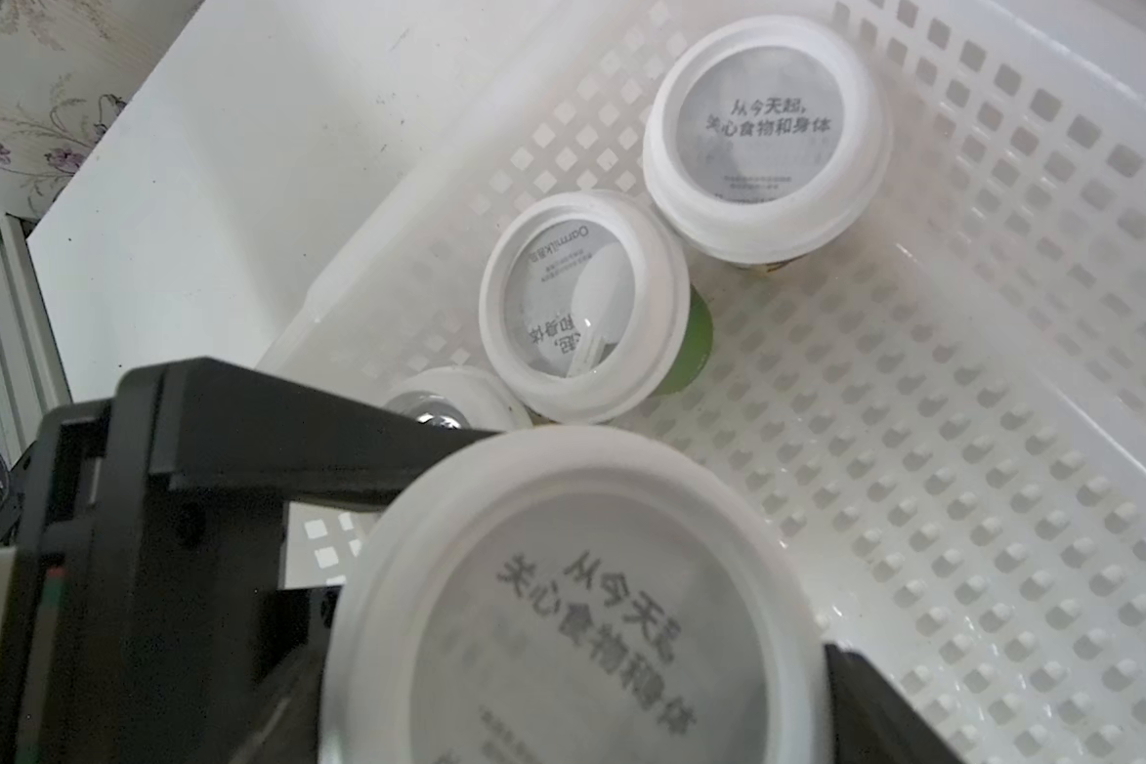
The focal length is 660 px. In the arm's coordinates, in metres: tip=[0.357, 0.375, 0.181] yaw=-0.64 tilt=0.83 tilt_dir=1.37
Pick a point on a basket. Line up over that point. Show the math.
Basket: pixel (1143, 440)
Spot straight below the gripper: (564, 686)
Error right in the picture ≈ 0.120 m
Error up in the picture ≈ 0.043 m
Picture right, in the arm's axes = (cos(yaw), sin(yaw)) = (cos(-0.64), sin(-0.64)) = (0.802, -0.597)
Picture up, in the arm's axes = (-sin(yaw), cos(yaw)) = (0.597, 0.802)
Move = error right × picture right + error up × picture up = 0.120 × (0.802, -0.597) + 0.043 × (0.597, 0.802) = (0.122, -0.037) m
Goal = tip + move = (0.357, 0.375) + (0.122, -0.037) = (0.479, 0.338) m
Length of the move = √(0.122² + (-0.037)²) = 0.127 m
Lined up already (within 0.02 m)? 0.127 ≥ 0.02, so no
